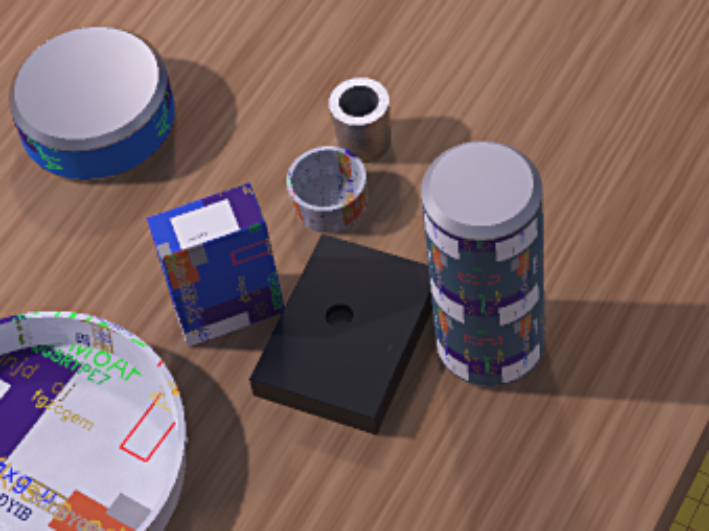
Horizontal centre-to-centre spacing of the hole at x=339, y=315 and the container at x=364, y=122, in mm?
119 millimeters
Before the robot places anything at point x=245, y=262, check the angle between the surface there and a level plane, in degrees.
90°
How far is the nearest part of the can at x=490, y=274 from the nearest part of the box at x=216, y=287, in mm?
78 millimeters
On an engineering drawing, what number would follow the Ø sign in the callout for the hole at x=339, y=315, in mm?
14 millimeters
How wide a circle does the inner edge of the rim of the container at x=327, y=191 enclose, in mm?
37 millimeters
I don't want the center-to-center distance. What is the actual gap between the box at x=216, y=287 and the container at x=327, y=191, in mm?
31 millimeters
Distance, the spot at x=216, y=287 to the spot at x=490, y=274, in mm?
150 millimeters
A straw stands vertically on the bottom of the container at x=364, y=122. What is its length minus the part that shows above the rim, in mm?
28 millimeters
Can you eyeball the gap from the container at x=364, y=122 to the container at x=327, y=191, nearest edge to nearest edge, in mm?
7 millimeters
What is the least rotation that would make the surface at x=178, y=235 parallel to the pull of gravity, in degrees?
90°
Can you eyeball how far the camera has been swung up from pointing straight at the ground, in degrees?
34°
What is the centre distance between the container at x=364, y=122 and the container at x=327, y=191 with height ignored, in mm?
43 millimeters
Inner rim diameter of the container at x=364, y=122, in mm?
21 millimeters
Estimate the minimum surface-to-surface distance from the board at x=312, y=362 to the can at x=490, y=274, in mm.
7 millimeters
